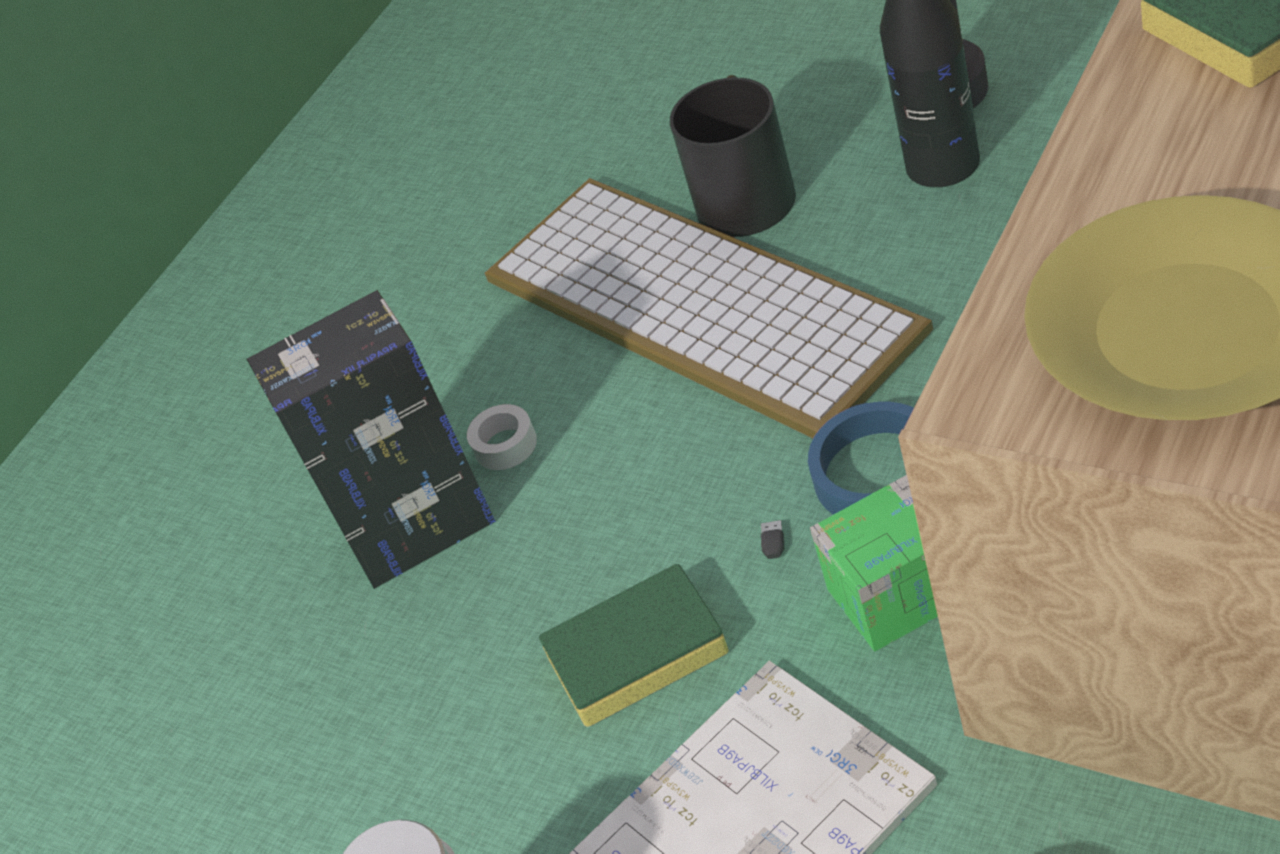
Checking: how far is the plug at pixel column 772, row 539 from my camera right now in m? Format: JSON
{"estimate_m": 1.32}
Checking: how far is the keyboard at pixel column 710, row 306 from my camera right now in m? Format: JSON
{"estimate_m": 1.48}
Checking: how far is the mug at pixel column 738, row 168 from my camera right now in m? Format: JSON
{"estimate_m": 1.51}
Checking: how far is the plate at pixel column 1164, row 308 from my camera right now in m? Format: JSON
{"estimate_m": 1.01}
